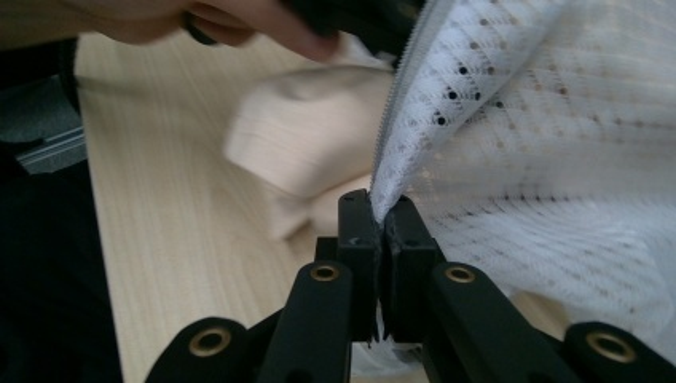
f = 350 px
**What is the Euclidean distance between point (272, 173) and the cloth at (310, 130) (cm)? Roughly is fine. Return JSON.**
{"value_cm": 3}

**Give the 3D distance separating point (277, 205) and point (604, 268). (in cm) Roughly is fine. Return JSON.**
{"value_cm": 15}

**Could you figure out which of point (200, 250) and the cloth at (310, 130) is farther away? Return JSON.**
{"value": "point (200, 250)"}

